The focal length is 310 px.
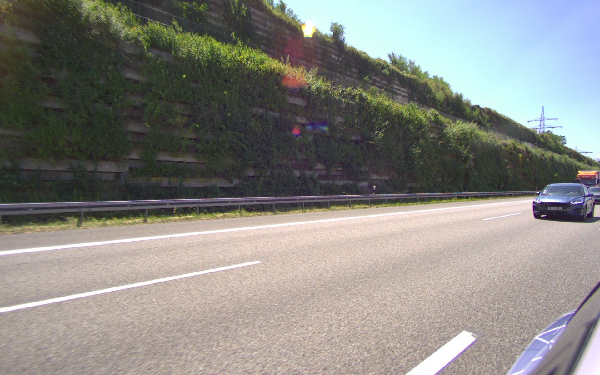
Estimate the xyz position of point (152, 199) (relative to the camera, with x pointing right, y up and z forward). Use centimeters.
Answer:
(-620, -66, 1341)

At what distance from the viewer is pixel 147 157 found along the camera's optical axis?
14.4m

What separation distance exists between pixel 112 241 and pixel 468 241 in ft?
30.5

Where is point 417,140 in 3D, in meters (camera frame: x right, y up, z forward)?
(12.26, 4.20, 31.22)

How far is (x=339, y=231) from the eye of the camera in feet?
31.3

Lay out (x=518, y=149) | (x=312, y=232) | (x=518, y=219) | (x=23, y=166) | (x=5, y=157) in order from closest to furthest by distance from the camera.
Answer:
(x=312, y=232)
(x=5, y=157)
(x=23, y=166)
(x=518, y=219)
(x=518, y=149)

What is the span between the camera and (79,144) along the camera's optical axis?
1265 cm

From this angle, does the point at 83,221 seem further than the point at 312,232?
Yes

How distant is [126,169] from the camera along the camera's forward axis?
14.0 m

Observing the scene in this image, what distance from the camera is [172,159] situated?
15.5m

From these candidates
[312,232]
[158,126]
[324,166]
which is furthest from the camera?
[324,166]

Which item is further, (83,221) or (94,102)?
(94,102)

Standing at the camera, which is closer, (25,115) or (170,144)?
(25,115)

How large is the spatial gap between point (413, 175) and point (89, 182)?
2573 centimetres

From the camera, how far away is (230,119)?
17479 mm

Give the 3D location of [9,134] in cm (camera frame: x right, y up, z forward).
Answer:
(-1032, 170, 1115)

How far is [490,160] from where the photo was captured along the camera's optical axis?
145 ft

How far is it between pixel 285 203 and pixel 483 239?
11.3 m

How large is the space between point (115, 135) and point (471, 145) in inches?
1598

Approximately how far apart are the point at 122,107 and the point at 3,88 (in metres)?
3.90

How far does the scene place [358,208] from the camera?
18.2 metres

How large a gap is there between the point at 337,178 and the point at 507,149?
42.4 meters

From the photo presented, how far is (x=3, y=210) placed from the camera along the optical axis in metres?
8.90
